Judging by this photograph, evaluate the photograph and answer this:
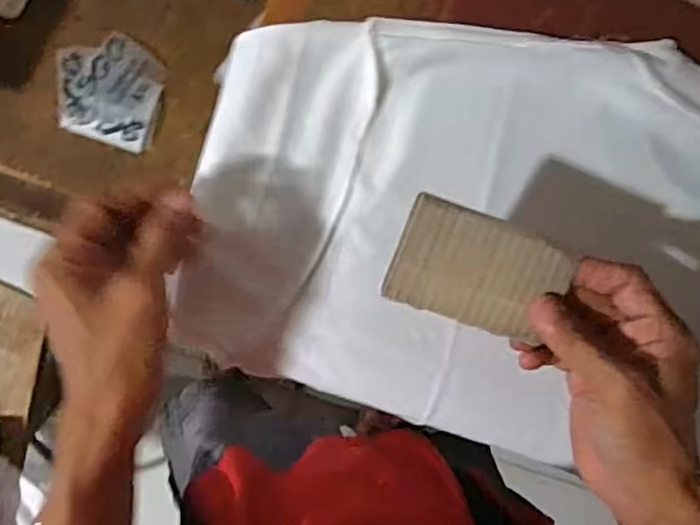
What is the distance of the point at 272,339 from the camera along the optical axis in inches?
15.74

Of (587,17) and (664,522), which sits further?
(587,17)

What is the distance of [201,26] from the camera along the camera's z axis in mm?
552

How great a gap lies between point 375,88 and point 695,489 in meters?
0.28

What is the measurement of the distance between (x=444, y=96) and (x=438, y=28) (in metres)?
0.05

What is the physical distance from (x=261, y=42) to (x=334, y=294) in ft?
0.53

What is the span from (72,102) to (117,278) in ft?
0.90

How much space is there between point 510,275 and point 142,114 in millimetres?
349

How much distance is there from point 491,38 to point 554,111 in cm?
6.3

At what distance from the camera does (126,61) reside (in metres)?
0.54

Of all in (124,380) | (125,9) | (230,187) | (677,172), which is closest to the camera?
(124,380)

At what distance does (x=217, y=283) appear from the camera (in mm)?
392

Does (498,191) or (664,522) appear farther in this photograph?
(498,191)

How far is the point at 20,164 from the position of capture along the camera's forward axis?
0.54 metres

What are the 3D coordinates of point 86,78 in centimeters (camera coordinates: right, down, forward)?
(-21.4, -15.0, 52.8)

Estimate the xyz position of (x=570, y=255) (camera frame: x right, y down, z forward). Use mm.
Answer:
(115, -4, 339)

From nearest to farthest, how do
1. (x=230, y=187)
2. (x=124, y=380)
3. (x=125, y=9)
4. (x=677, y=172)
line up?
(x=124, y=380), (x=230, y=187), (x=677, y=172), (x=125, y=9)

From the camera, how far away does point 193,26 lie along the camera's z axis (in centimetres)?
55.2

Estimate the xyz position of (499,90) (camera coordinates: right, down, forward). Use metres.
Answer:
(0.097, -0.111, 0.420)

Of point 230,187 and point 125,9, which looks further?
point 125,9

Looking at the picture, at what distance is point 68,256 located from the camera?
0.32 m

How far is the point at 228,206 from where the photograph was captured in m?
0.40

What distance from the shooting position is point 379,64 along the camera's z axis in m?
0.41
